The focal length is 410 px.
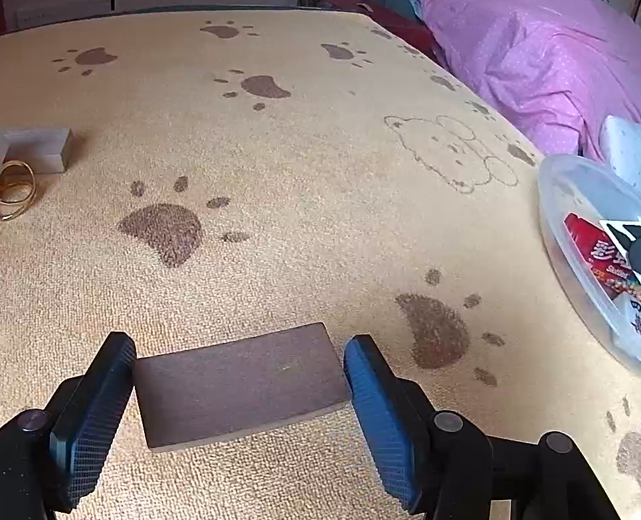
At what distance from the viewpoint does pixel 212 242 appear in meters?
0.202

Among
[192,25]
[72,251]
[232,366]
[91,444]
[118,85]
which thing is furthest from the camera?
[192,25]

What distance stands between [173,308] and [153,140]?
0.425 ft

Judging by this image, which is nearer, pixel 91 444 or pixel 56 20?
pixel 91 444

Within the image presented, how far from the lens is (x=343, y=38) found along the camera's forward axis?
44.8 centimetres

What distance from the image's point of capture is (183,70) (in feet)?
1.018

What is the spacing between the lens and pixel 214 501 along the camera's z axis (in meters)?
0.128

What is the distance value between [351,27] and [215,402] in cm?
52.6

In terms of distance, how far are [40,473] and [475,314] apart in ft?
0.693

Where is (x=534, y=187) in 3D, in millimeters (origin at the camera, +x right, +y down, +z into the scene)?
(194, -60, 327)

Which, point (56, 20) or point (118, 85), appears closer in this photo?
point (118, 85)

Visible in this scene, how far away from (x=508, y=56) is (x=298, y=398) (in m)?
1.312

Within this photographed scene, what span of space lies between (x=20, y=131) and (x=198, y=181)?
12.6cm

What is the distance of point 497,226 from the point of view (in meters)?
0.272

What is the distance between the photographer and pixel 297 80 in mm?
340

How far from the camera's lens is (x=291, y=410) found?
0.108m

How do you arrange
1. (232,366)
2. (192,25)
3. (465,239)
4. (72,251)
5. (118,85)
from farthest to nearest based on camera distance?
1. (192,25)
2. (118,85)
3. (465,239)
4. (72,251)
5. (232,366)

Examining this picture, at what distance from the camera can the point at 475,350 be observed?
0.660 feet

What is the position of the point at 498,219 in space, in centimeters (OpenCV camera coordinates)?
(13.1, -2.7, 27.9)

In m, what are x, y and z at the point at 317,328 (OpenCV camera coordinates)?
(0.000, 0.021, 0.123)

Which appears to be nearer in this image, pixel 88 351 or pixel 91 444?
pixel 91 444

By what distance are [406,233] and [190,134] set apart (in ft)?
0.505

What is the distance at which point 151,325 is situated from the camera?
0.543ft
